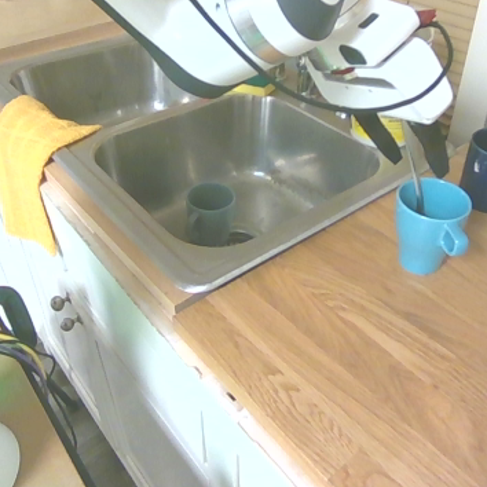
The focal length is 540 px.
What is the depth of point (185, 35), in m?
0.47
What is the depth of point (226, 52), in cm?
46.0
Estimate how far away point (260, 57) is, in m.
0.46
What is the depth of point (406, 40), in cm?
49.9
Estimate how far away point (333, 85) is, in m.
0.63
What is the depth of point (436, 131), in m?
0.57
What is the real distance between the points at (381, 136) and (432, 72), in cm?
17.0
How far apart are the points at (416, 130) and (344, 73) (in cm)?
9.5
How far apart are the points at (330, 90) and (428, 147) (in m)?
0.14
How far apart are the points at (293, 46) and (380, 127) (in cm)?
24.8
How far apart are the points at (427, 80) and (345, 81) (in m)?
0.12
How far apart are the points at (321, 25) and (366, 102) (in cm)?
17.8
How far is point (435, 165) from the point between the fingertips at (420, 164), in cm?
5.5
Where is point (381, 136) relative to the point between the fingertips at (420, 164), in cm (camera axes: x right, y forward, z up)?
-4.2, 1.7, 3.5
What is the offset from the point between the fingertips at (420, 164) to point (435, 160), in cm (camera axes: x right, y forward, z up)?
-0.3, -6.0, 0.1
